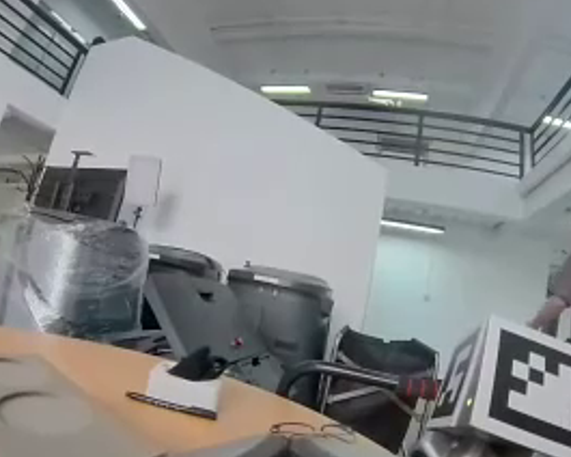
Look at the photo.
Question: what depth is the point at 302,39 at
In m, please. Return JSON.
Answer: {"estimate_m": 6.06}

Question: Length of the straight line joining the point at 302,39 and the point at 488,257, in m? Return JSON.
Answer: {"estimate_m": 5.23}

Question: Order the box at 39,423 and the point at 554,216 by distance to the camera: which is closest? Return JSON.
Answer: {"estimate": "box at 39,423"}

Question: Distance of the point at 567,236 from camera < 2 metres? Return JSON.
Answer: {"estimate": false}

Question: How far away does the point at 425,201 sit from the point where this was shot, in m? Return JSON.
Answer: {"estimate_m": 3.96}

Question: Give the depth of the point at 488,257 relative to the camera. In m, please. Return JSON.
Answer: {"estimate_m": 4.63}

